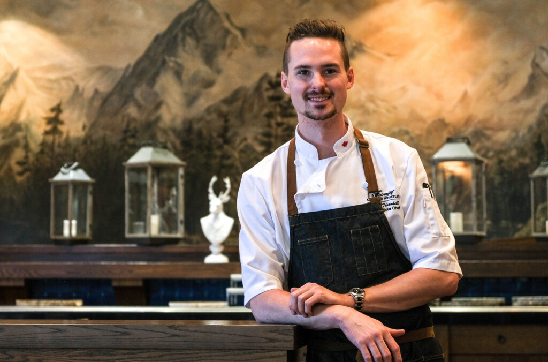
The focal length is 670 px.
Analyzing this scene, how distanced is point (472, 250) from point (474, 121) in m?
1.90

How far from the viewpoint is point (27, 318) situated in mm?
3074

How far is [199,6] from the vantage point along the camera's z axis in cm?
600

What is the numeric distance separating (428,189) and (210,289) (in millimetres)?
2130

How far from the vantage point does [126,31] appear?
6016 mm

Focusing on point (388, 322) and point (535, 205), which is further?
point (535, 205)

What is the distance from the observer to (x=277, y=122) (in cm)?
575

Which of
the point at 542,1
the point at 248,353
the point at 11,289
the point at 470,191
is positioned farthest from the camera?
the point at 542,1

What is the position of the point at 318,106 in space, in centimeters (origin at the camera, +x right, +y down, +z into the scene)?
(12, -20, 178)

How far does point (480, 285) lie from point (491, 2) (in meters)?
3.15

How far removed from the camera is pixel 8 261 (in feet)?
18.1

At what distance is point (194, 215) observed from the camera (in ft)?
18.6

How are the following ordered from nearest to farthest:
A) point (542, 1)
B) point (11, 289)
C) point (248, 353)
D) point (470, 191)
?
1. point (248, 353)
2. point (11, 289)
3. point (470, 191)
4. point (542, 1)

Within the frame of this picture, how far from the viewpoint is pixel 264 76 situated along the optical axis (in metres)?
5.82

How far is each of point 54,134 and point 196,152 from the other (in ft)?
4.37

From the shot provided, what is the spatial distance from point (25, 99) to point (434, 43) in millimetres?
3696

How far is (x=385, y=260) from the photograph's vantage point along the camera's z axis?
1.70 meters

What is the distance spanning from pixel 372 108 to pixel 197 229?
1808mm

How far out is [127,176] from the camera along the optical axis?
4965mm

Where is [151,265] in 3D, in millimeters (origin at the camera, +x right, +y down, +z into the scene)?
(-656, 450, 3559)

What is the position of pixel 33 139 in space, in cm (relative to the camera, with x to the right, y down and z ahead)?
(-218, -38, 603)

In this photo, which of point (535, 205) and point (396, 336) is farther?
point (535, 205)

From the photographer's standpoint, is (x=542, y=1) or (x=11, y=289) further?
(x=542, y=1)
